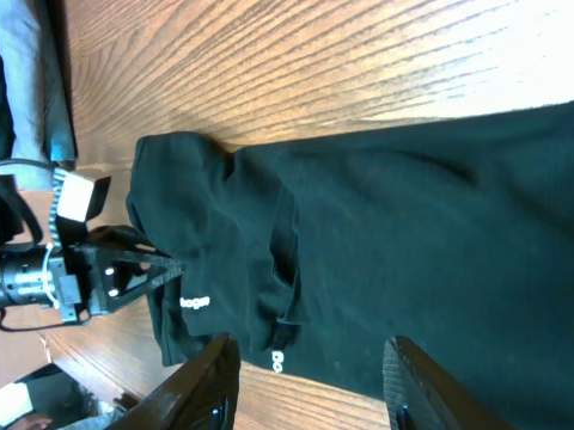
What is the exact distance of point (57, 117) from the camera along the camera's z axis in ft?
1.703

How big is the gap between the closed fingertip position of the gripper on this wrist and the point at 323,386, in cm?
25.1

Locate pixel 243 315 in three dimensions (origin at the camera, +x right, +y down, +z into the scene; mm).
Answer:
(-37, 87, 338)

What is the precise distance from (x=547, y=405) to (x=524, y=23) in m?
0.187

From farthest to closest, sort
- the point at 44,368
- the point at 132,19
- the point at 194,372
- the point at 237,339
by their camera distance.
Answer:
the point at 44,368 → the point at 132,19 → the point at 237,339 → the point at 194,372

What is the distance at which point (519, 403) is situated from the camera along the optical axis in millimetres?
194

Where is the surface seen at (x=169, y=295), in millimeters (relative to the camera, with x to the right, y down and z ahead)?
(-121, 83, 409)

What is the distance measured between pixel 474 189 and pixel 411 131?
0.162ft

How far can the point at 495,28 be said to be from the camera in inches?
7.07

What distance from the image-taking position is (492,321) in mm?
196

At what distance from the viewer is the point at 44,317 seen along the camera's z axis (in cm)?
87.5

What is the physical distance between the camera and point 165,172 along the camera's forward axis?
35.6 cm

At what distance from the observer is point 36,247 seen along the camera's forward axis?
14.65 inches

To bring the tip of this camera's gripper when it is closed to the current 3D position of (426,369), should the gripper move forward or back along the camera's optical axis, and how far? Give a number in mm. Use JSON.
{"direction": "back", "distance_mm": 24}

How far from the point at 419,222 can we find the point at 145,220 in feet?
0.874

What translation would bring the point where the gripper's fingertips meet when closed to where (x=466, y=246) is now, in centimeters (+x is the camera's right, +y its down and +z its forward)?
(8.9, -1.8, 10.4)

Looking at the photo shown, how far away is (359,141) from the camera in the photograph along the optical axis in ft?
0.788

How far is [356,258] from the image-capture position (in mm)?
247

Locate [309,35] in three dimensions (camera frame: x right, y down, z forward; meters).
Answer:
(0.015, -0.118, 0.253)

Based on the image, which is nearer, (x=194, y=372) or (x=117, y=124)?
(x=194, y=372)

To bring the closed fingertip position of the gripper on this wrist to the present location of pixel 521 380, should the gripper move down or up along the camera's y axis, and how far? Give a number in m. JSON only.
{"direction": "down", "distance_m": 0.051}

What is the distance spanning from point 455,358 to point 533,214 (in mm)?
92

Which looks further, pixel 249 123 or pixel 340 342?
pixel 249 123

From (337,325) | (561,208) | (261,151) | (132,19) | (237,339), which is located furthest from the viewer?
(132,19)

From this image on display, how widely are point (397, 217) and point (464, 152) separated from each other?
0.170ft

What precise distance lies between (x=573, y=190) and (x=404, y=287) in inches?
3.97

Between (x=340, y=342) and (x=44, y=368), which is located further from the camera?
(x=44, y=368)
